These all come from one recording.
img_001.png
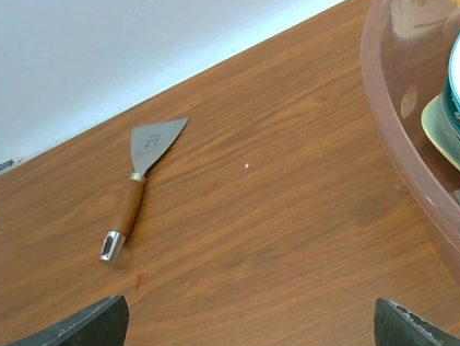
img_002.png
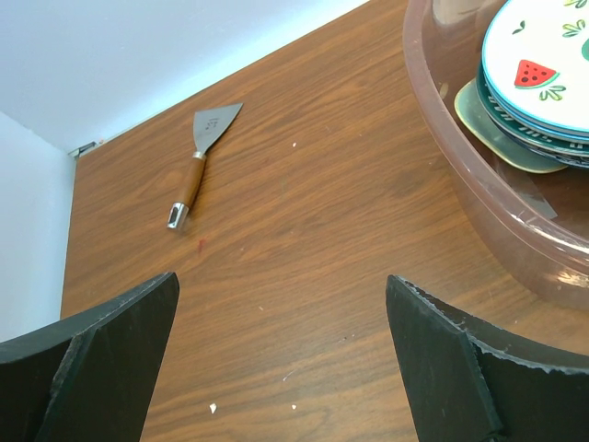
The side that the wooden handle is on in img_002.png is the left.
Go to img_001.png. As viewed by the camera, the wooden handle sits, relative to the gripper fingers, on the left.
